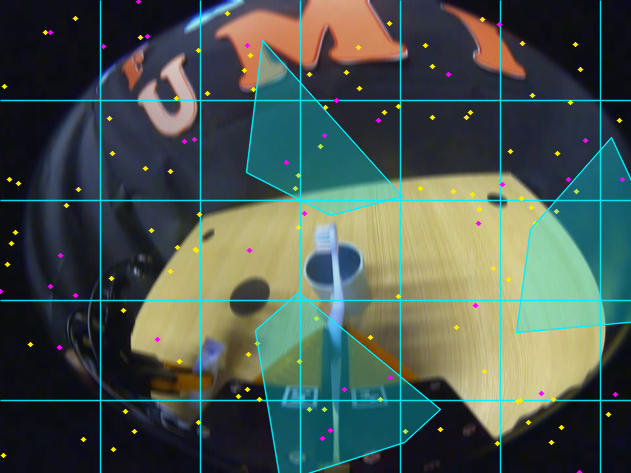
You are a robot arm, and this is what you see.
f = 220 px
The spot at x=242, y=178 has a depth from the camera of sixty-one centimetres.
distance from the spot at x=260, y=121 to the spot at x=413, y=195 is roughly forty-five centimetres
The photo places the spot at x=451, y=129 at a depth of thirty-nine centimetres.
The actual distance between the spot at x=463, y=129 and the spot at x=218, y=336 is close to seventy-eight centimetres.
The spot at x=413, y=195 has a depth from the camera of forty-nine centimetres.
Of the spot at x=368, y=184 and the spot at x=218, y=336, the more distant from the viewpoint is the spot at x=368, y=184.
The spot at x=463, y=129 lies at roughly thirty-seven centimetres from the camera.
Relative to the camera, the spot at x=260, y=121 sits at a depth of forty-six centimetres.
